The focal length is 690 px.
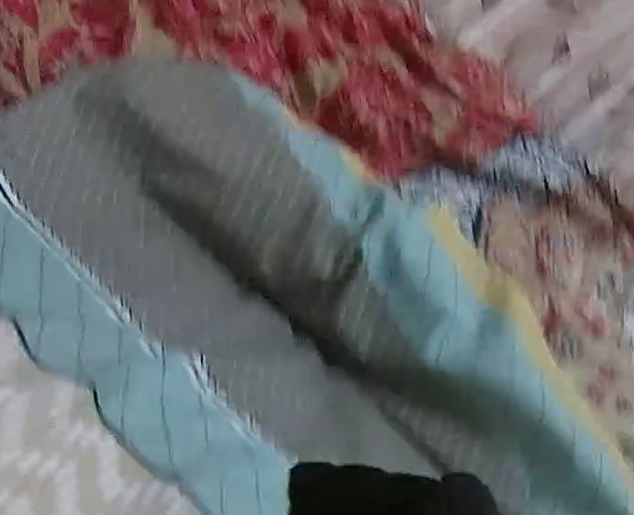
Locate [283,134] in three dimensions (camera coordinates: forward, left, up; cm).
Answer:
(54.7, 2.9, 10.0)

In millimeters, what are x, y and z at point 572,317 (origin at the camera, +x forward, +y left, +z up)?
(577, -224, -48)

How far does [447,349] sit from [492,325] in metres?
0.039

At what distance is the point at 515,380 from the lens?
470 mm

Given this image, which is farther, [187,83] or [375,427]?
[187,83]

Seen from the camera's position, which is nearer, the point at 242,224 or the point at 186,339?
the point at 186,339

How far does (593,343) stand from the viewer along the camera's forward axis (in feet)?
1.796

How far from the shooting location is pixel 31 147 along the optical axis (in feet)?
1.424

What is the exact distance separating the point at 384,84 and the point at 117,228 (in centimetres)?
38.1

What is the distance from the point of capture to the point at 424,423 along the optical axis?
1.589 feet

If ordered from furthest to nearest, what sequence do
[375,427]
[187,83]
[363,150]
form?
[363,150] > [187,83] > [375,427]

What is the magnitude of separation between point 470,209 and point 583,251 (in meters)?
0.160

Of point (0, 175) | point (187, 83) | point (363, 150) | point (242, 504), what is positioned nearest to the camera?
point (242, 504)

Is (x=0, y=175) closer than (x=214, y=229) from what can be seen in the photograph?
Yes

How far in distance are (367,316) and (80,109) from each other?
261mm

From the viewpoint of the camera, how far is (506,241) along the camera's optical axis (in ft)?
2.038

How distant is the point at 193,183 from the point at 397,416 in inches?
8.91

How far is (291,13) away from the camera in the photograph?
702 mm

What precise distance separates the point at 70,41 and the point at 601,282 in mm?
567

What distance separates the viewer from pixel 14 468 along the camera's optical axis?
0.257m

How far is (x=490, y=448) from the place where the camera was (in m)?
0.469

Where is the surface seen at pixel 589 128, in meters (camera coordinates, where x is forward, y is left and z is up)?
(1.042, -0.426, 0.225)

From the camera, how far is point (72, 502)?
26.3cm
